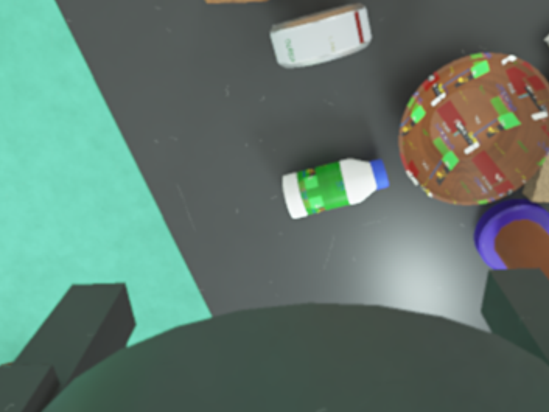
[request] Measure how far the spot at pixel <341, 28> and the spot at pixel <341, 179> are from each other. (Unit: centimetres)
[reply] 15.1
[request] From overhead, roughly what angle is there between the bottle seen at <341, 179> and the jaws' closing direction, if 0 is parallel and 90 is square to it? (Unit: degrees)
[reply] 15
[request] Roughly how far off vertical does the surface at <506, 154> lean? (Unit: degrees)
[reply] 47
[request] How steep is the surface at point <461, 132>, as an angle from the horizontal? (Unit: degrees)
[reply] 0
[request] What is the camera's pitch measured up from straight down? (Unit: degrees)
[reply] 27
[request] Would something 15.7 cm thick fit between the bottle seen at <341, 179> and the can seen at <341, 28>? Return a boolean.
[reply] False
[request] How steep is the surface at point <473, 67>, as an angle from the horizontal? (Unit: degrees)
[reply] 45
